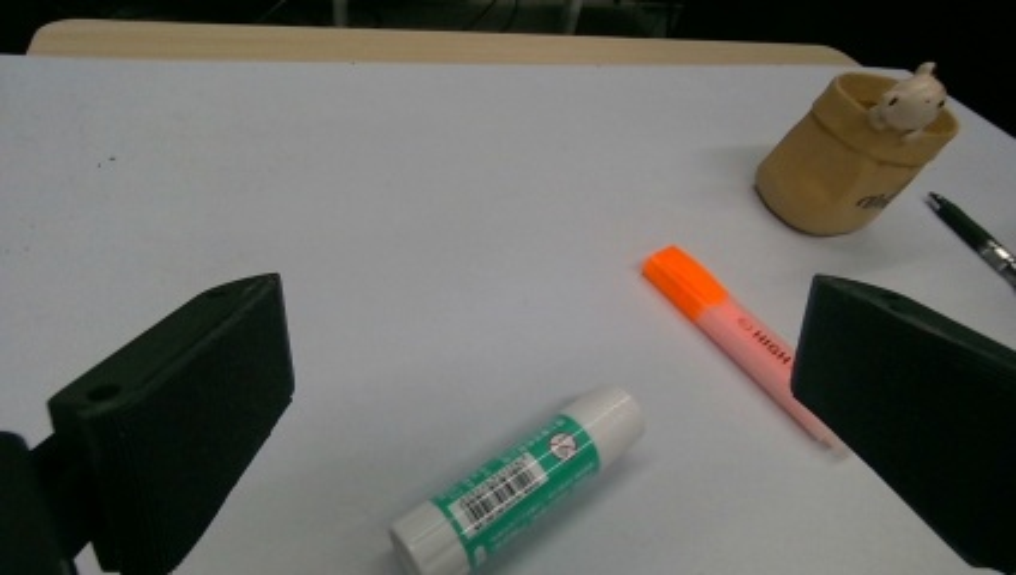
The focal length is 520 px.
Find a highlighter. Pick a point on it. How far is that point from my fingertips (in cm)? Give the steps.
Where the fingertips would meet: at (552, 322), depth ≈ 11.4 cm
Highlighter: at (748, 341), depth ≈ 24.5 cm
Forward = object depth - fingertip depth = 24.5 - 11.4 = 13.1 cm
Right of the fingertips ≈ 10.4 cm
Down from the fingertips ≈ 1.8 cm
Distance = √(forward² + right² + down²) = √(13.1² + 10.4² + 1.8²) = 16.8 cm
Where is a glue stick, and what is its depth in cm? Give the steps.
Pixel: (461, 525)
Edge pixels: (500, 456), (539, 513)
Size in the image = √((539 - 500)² + (513 - 456)²) = 69 px
Real size ≈ 2.2 cm
Distance = focal length × real size / size in the image = 520 × 2.2 / 69 = 16.6 cm
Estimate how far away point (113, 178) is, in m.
0.254
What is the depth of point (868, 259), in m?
0.327
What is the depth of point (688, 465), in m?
0.211
